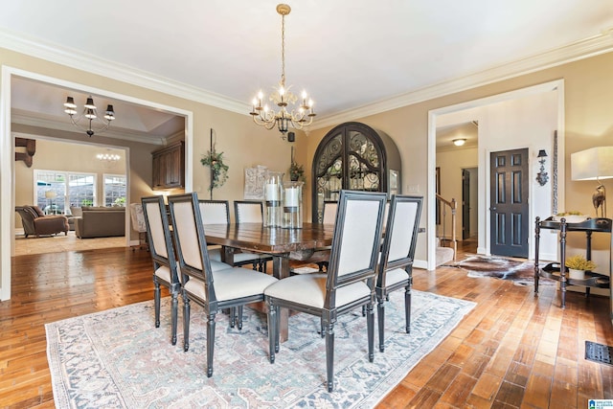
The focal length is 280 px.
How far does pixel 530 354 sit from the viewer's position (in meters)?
1.81

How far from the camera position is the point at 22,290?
3.12m

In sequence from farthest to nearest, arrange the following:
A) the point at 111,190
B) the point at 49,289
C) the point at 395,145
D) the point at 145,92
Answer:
the point at 111,190
the point at 395,145
the point at 145,92
the point at 49,289

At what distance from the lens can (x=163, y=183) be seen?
20.5 ft

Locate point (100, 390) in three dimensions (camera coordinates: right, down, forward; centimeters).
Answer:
(-107, 96, 146)

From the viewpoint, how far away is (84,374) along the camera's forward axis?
1.60 metres

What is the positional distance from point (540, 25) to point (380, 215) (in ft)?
8.69

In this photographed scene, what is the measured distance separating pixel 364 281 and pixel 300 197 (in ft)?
2.94

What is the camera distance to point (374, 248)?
1.70 meters

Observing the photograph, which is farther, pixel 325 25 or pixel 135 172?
pixel 135 172

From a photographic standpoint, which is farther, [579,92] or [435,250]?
[435,250]

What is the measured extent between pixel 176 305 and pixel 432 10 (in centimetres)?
312

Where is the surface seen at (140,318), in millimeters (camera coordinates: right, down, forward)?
(-1401, 961, 2381)

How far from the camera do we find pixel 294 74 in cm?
367

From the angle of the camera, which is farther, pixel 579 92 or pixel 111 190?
pixel 111 190

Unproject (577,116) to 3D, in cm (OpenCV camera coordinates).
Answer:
(284, -92, 296)

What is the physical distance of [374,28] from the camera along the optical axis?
2.70 m

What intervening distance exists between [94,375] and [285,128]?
7.53 ft

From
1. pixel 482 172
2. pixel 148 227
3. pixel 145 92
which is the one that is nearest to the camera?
pixel 148 227

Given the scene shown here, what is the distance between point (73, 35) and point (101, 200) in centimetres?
1014

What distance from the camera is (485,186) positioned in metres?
5.60

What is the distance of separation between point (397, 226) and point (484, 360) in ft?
3.15

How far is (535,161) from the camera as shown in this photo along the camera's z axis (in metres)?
4.98
